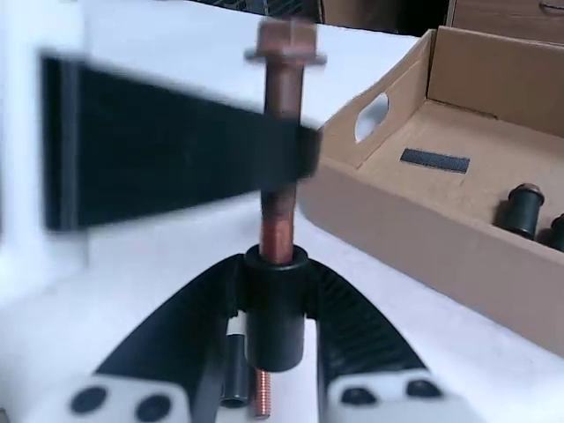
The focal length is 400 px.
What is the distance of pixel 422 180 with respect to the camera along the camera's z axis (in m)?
0.31

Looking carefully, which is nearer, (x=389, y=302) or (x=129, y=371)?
(x=129, y=371)

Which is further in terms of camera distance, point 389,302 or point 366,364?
point 389,302

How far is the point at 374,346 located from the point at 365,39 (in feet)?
1.59

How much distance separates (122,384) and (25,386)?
0.21 meters

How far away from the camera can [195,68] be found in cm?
50.5

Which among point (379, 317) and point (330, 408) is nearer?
point (330, 408)

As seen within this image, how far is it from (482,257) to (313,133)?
13.8 cm

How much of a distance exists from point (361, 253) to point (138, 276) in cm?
15.6

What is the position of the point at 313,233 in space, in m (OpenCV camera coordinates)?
(0.017, 0.016, 0.285)

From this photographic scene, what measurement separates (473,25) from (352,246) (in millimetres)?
1125

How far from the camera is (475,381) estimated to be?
20.4 centimetres

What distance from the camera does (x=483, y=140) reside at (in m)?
0.33

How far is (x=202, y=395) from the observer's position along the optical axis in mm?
82

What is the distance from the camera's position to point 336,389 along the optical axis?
0.08 m

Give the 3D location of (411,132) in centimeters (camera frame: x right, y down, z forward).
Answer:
(10.8, -7.0, 35.4)

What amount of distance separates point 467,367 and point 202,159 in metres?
0.19

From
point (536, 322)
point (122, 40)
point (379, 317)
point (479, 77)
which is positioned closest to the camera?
point (379, 317)

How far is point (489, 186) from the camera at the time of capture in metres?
0.30

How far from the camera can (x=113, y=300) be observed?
267 millimetres

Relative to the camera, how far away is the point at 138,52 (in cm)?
55.5

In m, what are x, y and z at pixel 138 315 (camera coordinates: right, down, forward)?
(-0.097, 0.067, 0.257)

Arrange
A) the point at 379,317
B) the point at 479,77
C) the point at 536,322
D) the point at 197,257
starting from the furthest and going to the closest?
1. the point at 479,77
2. the point at 197,257
3. the point at 536,322
4. the point at 379,317
